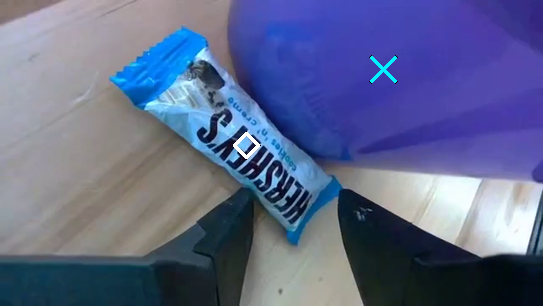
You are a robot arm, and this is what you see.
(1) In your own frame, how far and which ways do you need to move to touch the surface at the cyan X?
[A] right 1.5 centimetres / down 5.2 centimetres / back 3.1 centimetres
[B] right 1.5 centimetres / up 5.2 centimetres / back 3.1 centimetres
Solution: [B]
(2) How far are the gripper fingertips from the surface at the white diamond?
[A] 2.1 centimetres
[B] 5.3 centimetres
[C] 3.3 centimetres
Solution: [C]
